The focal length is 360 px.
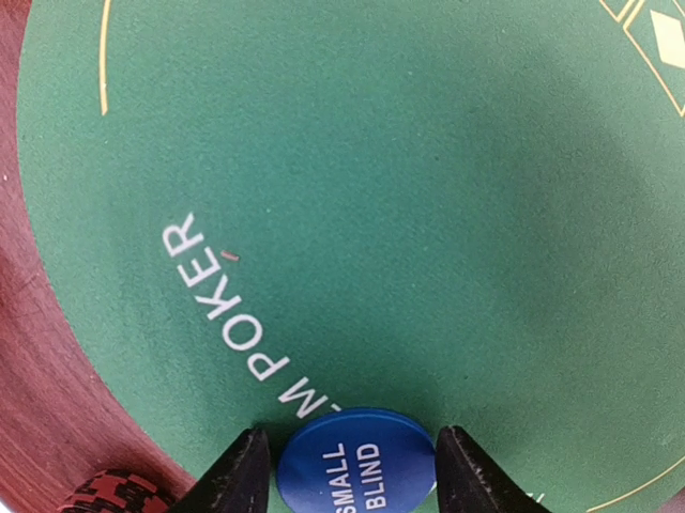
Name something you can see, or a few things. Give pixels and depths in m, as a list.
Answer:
- green felt mat (407, 192): 0.088 m

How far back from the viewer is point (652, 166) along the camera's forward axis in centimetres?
9.4

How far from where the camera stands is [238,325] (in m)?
0.09

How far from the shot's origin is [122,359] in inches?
3.41

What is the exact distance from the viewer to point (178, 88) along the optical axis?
8.0 cm

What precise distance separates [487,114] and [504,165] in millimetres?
14

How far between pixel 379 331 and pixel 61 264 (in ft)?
0.30

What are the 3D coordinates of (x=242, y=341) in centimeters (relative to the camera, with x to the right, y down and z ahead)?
(-2.7, 2.2, 8.9)

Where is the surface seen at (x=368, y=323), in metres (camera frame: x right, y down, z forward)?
(0.005, 0.018, 0.091)

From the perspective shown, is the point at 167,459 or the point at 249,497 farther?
the point at 167,459

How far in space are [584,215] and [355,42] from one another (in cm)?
8.2

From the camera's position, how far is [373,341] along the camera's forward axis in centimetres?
9.2

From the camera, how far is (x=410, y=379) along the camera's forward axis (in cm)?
9.4

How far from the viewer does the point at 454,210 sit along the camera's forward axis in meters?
0.09

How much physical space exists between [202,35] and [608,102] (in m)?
0.12

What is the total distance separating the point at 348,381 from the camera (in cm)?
9.2
